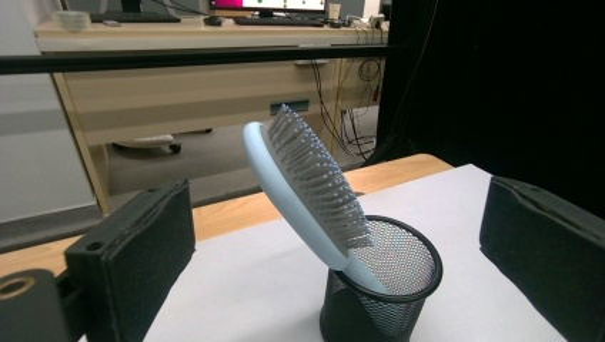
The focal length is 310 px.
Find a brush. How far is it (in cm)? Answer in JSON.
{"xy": [306, 187], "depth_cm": 17.2}
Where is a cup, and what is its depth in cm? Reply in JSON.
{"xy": [365, 317], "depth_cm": 22.3}
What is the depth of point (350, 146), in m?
1.837
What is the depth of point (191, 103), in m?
1.326
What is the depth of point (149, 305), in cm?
7.0
